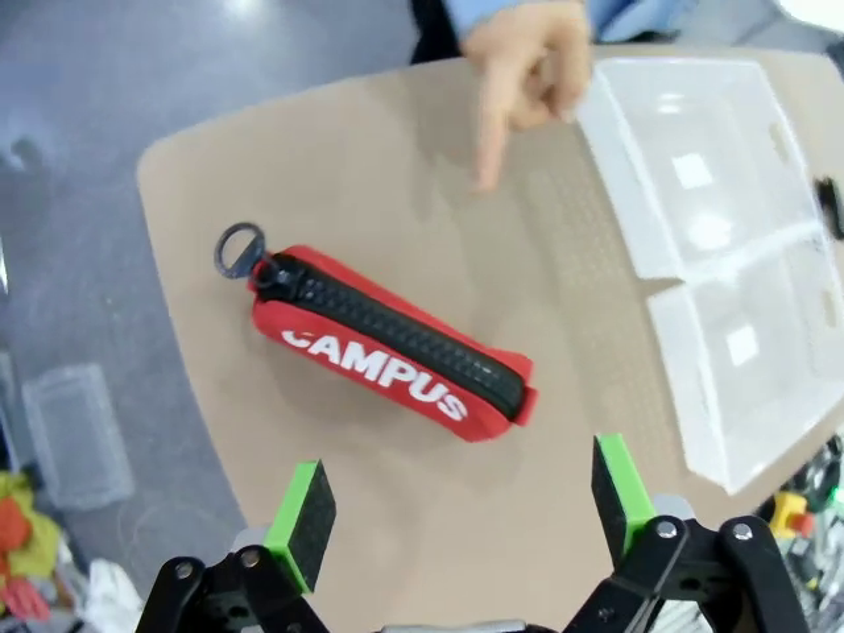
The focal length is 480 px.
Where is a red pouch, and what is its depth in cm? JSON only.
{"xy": [389, 348], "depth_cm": 29.2}
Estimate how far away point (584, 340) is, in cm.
43.4
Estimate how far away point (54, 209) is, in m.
1.122
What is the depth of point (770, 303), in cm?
49.4
